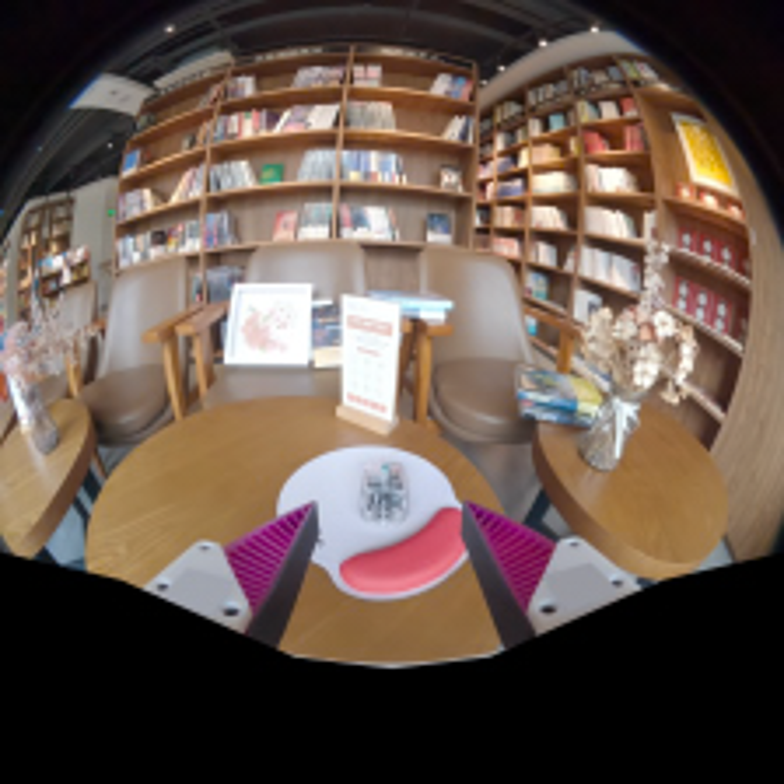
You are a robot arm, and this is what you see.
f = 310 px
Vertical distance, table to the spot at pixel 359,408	2 centimetres
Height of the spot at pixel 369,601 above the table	0 centimetres
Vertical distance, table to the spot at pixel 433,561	2 centimetres
